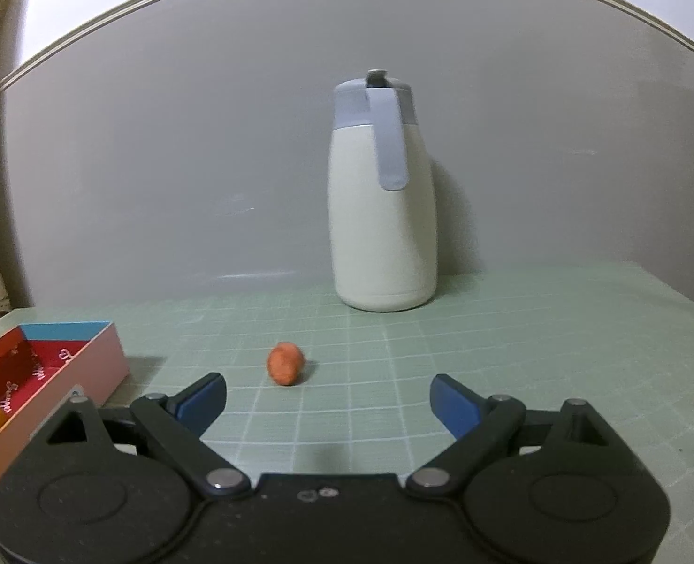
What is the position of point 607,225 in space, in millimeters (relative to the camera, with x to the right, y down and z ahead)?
(460, -103, 484)

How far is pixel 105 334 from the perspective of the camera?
0.260m

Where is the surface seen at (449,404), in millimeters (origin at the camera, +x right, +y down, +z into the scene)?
(36, 42, 113)

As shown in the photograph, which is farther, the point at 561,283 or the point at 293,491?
the point at 561,283

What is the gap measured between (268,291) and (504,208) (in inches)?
14.64

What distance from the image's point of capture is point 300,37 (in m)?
0.416

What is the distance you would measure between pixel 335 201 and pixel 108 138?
42.7 centimetres

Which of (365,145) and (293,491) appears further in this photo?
(365,145)

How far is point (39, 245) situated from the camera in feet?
1.690

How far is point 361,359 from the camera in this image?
308mm

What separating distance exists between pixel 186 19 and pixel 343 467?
630 mm

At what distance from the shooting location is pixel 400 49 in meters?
0.420

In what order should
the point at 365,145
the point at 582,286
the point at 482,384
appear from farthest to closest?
the point at 582,286
the point at 365,145
the point at 482,384

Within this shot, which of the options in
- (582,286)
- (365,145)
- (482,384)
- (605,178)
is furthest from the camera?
(605,178)

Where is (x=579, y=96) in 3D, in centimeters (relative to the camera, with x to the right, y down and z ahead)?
(38.8, -30.8, 42.3)

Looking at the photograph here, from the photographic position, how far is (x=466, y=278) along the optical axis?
485 millimetres

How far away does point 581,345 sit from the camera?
0.284 meters

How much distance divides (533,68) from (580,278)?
1.095 ft

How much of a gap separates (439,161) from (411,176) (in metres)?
0.149

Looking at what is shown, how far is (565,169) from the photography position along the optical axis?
0.461m

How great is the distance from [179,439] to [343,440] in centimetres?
16.7

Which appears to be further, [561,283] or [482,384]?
[561,283]

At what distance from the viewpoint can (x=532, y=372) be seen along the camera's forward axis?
0.258 meters
